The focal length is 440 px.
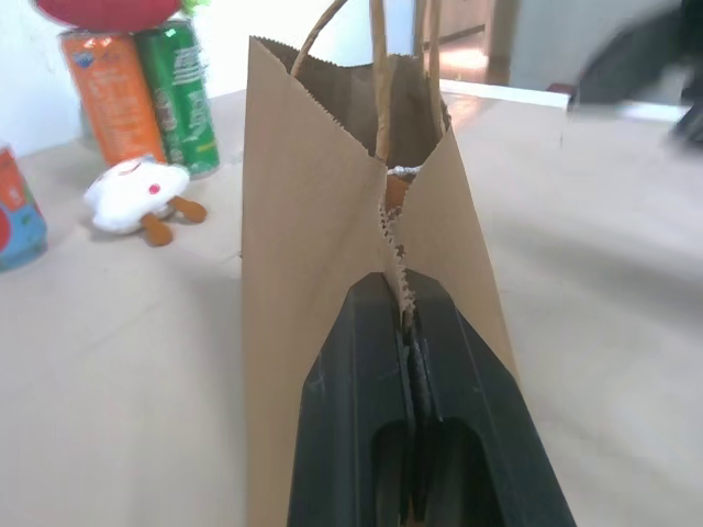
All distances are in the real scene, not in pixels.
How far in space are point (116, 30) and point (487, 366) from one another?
0.425 m

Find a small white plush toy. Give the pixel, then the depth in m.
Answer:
[137,195], 0.354 m

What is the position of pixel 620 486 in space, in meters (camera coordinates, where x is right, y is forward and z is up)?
(0.110, 0.176, -0.092)

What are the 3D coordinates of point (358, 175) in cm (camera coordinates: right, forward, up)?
(0.1, 10.6, 2.2)

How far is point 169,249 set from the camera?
0.343 m

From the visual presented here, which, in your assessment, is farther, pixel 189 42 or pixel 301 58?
pixel 189 42

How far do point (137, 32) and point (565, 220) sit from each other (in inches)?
16.13

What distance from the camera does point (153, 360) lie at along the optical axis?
0.805 ft

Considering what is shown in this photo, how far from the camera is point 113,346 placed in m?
0.256

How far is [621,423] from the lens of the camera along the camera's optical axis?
200 millimetres

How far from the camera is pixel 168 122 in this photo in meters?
0.422

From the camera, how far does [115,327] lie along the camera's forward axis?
10.61 inches

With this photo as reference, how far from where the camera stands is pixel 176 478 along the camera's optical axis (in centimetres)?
18.7

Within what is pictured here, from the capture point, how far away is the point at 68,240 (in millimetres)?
360

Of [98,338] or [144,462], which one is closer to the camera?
[144,462]

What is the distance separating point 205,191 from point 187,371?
0.240 meters

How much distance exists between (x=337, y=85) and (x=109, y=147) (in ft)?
0.941

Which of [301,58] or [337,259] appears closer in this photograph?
[337,259]
